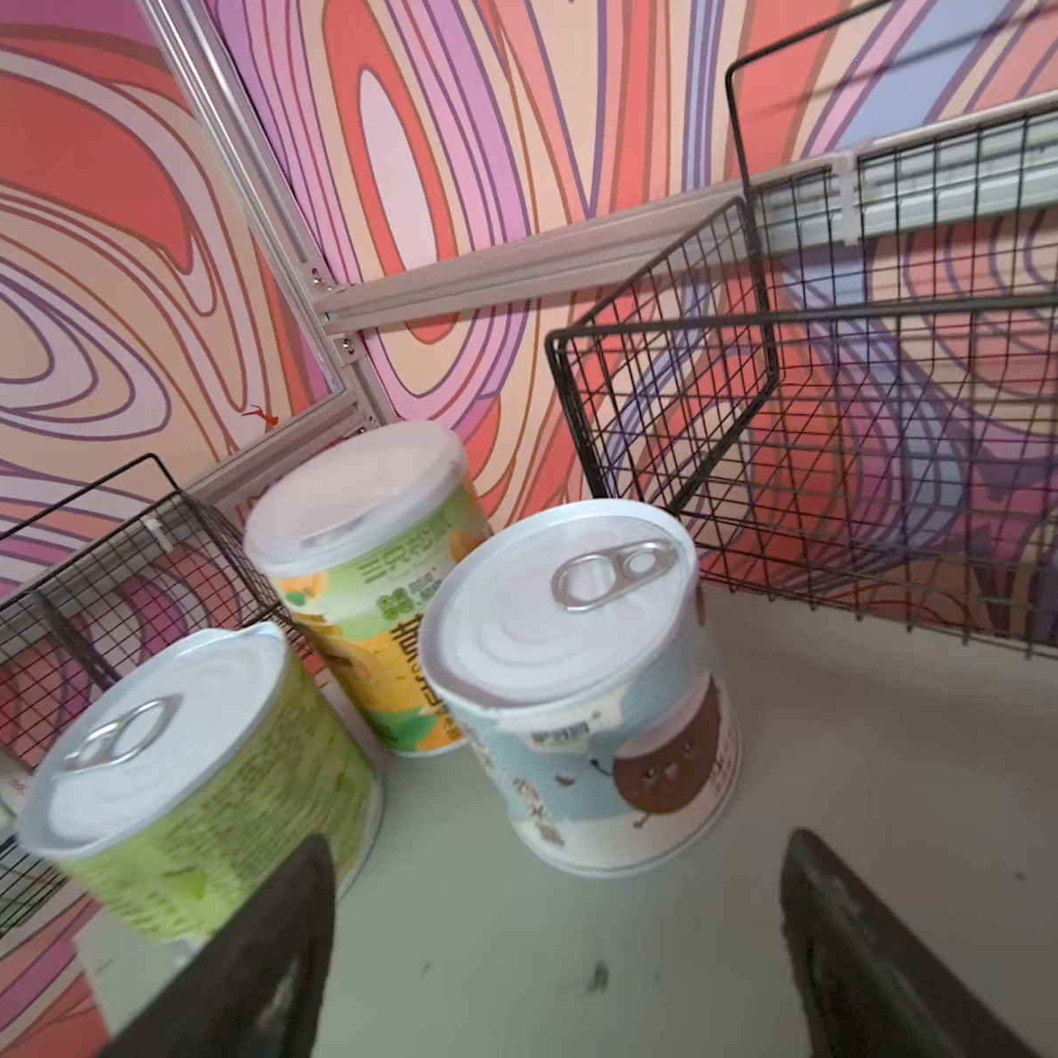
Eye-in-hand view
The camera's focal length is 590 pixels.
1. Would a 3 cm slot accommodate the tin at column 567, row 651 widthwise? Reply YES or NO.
NO
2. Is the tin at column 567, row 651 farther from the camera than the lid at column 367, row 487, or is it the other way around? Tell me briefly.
the lid
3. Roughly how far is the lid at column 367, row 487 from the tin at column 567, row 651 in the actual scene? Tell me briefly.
~9 cm
